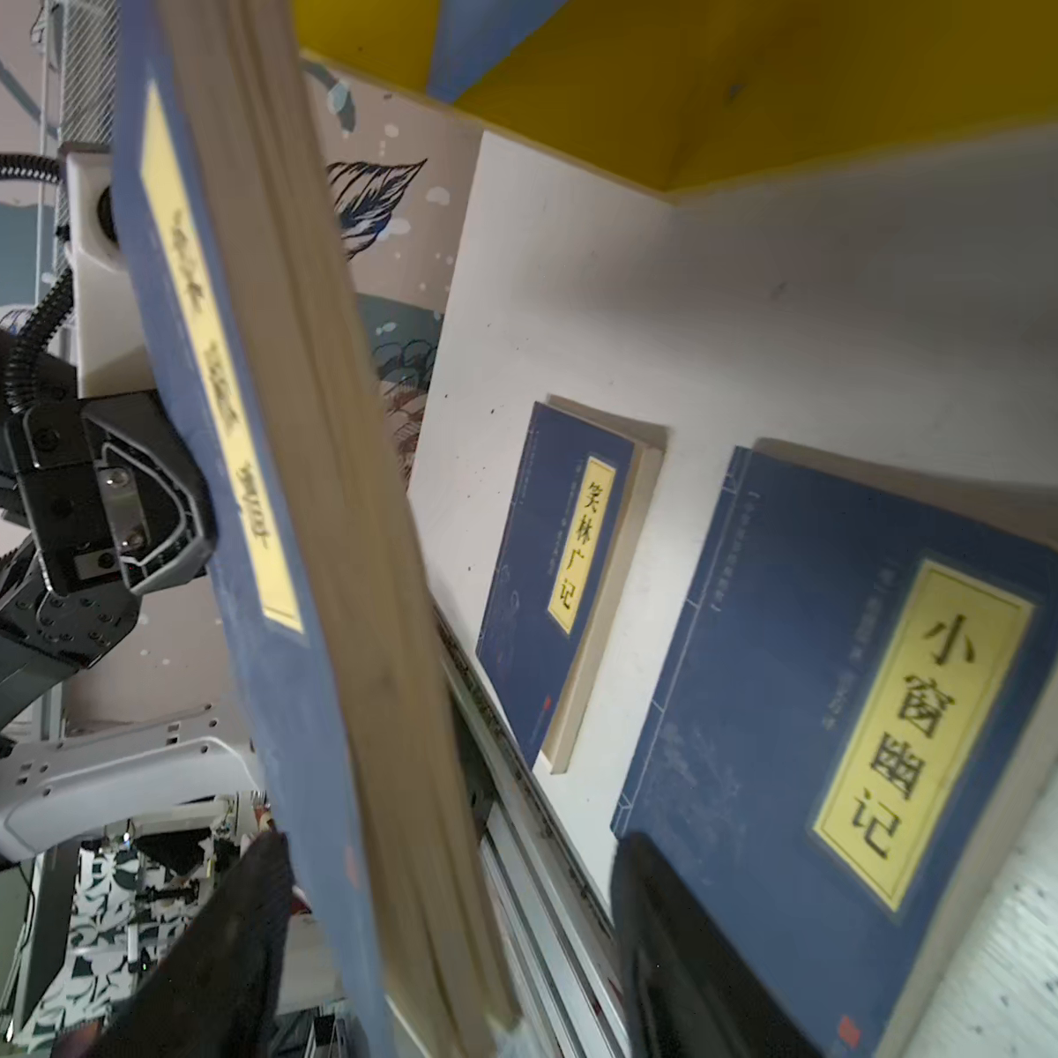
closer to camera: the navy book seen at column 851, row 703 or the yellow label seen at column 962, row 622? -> the yellow label
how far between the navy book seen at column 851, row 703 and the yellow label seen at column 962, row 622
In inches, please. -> 1.7 in
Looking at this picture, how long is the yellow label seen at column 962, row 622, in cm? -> 9.0 cm
